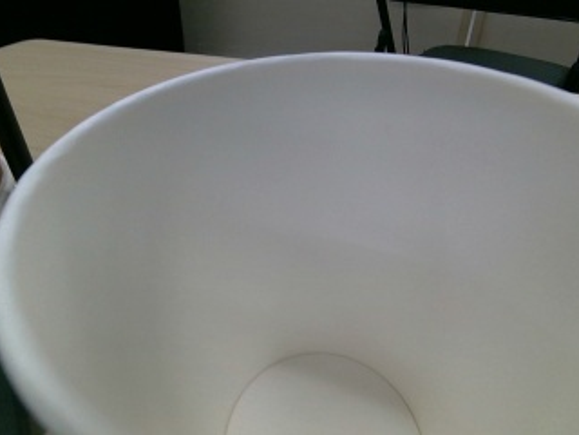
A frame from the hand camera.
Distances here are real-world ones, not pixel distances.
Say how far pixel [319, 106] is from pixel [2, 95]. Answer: about 8.4cm
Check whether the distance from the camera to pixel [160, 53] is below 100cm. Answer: yes
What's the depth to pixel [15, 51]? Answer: about 50.6cm
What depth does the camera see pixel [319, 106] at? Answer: about 10.0cm
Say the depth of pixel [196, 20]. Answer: about 160.0cm
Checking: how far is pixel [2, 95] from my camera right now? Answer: about 10.1cm
